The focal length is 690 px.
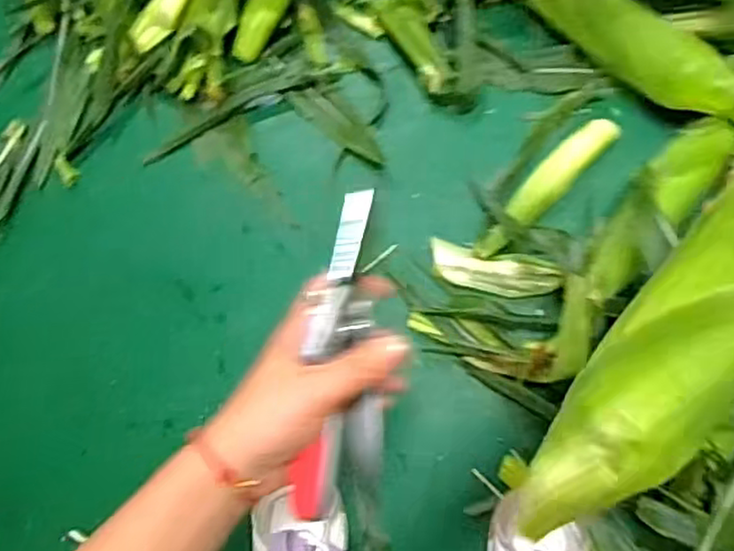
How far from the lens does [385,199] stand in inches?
29.61

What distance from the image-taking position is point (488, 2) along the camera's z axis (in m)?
0.78

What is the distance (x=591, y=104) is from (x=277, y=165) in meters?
0.35

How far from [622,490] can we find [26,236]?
697mm

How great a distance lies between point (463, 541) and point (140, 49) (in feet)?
2.06

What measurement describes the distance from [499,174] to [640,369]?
1.510 ft

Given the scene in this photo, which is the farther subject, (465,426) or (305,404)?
(465,426)

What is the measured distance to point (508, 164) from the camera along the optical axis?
0.76 m

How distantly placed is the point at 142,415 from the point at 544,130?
1.765 feet

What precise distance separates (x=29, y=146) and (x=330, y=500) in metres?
0.53

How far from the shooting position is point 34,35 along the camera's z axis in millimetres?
841

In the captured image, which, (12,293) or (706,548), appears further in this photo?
(12,293)

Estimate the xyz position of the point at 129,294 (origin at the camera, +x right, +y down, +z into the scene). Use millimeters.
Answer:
(-266, 23, 764)

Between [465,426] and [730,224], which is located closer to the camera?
[730,224]

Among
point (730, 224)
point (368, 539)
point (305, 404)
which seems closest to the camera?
point (730, 224)

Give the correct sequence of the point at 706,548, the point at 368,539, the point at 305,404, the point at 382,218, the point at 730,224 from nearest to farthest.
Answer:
the point at 730,224 → the point at 305,404 → the point at 706,548 → the point at 368,539 → the point at 382,218

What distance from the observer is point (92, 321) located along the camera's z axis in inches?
30.08

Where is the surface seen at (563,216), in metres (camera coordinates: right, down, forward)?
(0.210, -0.061, 0.743)

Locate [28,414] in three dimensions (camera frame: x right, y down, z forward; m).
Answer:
(-0.374, 0.155, 0.743)

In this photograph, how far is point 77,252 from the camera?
77.1cm

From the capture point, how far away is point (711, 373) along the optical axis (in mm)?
289

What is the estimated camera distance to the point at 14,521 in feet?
2.37

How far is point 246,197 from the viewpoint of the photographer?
0.76 meters
